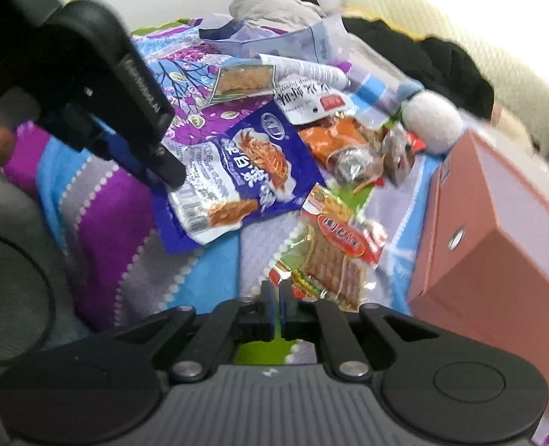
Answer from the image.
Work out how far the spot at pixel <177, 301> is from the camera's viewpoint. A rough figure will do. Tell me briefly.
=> Looks like 20cm.
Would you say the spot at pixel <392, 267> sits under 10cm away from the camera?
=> no
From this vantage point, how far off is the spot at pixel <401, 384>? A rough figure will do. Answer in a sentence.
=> The camera is 5cm from the spot at pixel <401, 384>.
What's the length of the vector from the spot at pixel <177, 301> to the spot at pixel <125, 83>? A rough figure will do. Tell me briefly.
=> Roughly 16cm in a straight line.
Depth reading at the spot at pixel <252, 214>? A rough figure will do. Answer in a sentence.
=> I'd say 24cm.
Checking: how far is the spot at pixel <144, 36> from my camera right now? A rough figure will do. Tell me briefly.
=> Roughly 52cm.
